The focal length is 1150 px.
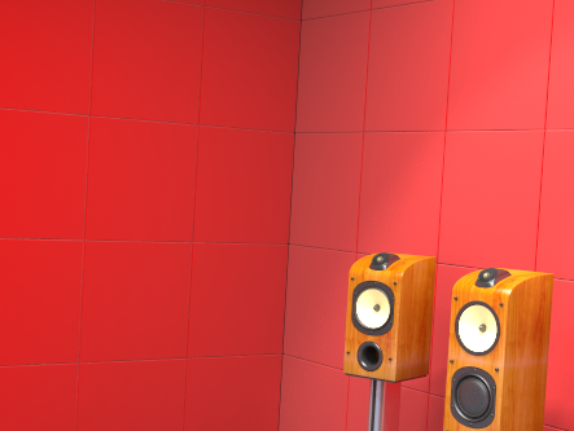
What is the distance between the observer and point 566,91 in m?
3.86

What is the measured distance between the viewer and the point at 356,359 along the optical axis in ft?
12.6

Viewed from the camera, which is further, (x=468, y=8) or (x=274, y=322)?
(x=274, y=322)

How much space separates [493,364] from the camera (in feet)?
11.0

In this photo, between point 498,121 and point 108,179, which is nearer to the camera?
point 498,121

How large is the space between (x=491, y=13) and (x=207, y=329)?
1.81 m

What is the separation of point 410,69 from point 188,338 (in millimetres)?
1476

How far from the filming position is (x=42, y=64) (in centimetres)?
448

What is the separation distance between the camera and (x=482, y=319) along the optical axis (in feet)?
11.1

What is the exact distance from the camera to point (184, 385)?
4.92 metres

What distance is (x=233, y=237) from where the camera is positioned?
5017 mm

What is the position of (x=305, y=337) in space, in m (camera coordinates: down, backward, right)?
(0.54, -5.05, 0.08)

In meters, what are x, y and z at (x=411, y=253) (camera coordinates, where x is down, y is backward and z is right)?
(0.15, -4.48, 0.48)

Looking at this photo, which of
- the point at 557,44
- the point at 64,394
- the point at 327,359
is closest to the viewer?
the point at 557,44

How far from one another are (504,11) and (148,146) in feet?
5.11

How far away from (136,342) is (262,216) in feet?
2.64

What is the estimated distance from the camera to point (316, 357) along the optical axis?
4976mm

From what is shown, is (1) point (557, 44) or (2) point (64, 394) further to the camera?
(2) point (64, 394)

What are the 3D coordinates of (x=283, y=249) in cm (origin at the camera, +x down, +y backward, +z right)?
(15, -517, -2)

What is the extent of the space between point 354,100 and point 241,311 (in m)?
1.05

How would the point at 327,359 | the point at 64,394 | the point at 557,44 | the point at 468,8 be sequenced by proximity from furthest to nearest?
1. the point at 327,359
2. the point at 64,394
3. the point at 468,8
4. the point at 557,44

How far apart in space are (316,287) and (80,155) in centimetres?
117

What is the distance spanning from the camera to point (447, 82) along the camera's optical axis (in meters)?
4.35
